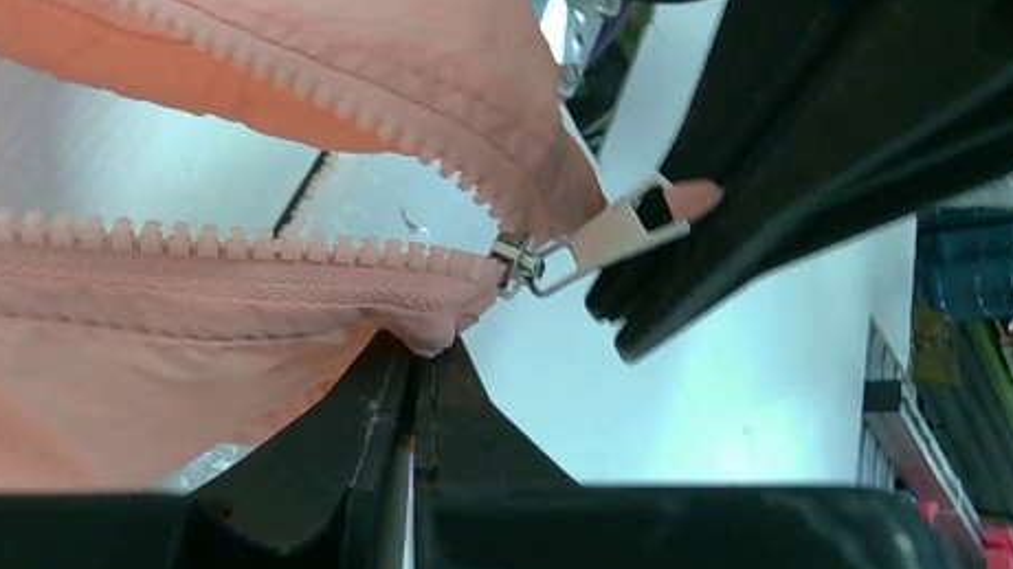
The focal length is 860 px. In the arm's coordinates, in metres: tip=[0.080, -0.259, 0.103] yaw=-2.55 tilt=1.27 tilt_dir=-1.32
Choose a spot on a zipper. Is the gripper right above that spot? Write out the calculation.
Zipper: at (73, 240)
Going straight down, the gripper lands at: (101, 386)
Error right in the image ≈ -0.057 m
Error up in the image ≈ 0.010 m
Image right, in the arm's axes = (cos(yaw), sin(yaw)) = (cos(-2.55), sin(-2.55)) = (-0.830, -0.558)
Image up, in the arm's axes = (-sin(yaw), cos(yaw)) = (0.558, -0.830)
Move = error right × image right + error up × image up = -0.057 × (-0.830, -0.558) + 0.010 × (0.558, -0.830) = (0.053, 0.024) m
Target = tip + move = (0.080, -0.259) + (0.053, 0.024) = (0.133, -0.235) m
Length of the move = √(0.053² + 0.024²) = 0.058 m
Lined up (within 0.02 m)? 0.058 ≥ 0.02, so no
